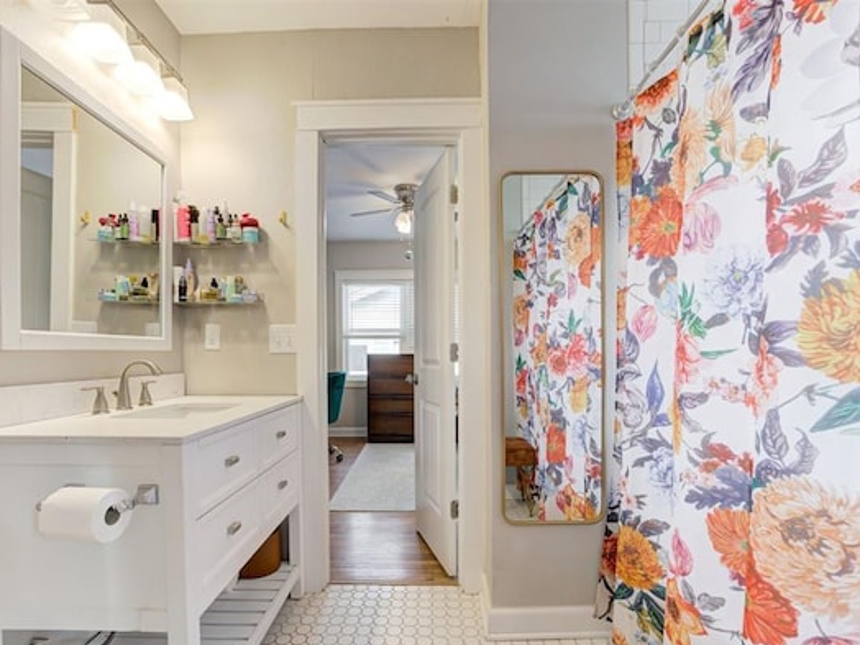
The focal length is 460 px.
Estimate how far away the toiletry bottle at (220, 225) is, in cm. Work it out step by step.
Endpoints: (219, 206), (221, 240)
Physical size ≈ 14.7 cm
Size in pixels = sqrt((221 - 219)^2 + (240 - 206)^2) = 34 px
Depth = focal length * physical size / size in pixels = 460 * 14.7 / 34 = 198.9 cm
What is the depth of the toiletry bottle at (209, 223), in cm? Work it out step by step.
Endpoints: (206, 208), (211, 243)
Physical size ≈ 15.2 cm
Size in pixels = sqrt((211 - 206)^2 + (243 - 208)^2) = 35 px
Depth = focal length * physical size / size in pixels = 460 * 15.2 / 35 = 199.8 cm
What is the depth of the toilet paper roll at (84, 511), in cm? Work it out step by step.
Endpoints: (37, 510), (132, 516)
Physical size ≈ 20.6 cm
Size in pixels = sqrt((132 - 37)^2 + (516 - 510)^2) = 95 px
Depth = focal length * physical size / size in pixels = 460 * 20.6 / 95 = 99.7 cm
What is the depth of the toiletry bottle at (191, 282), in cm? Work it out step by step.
Endpoints: (189, 258), (193, 301)
Physical size ≈ 18.9 cm
Size in pixels = sqrt((193 - 189)^2 + (301 - 258)^2) = 43 px
Depth = focal length * physical size / size in pixels = 460 * 18.9 / 43 = 202.2 cm
